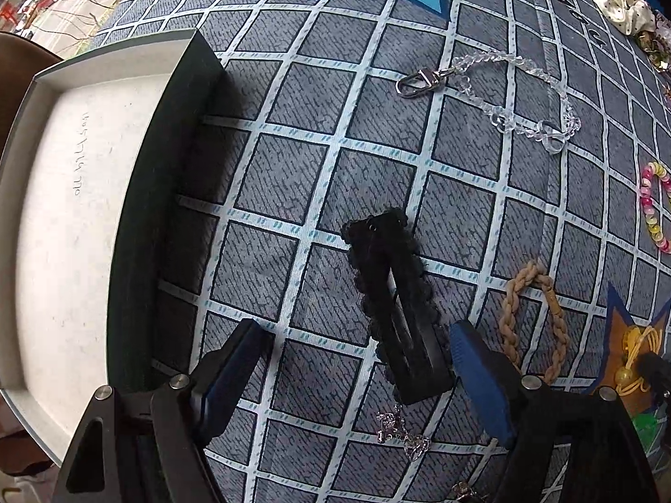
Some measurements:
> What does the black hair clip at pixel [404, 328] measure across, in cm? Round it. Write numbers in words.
Three centimetres.
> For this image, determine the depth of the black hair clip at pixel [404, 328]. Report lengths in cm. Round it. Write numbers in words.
Twelve centimetres.
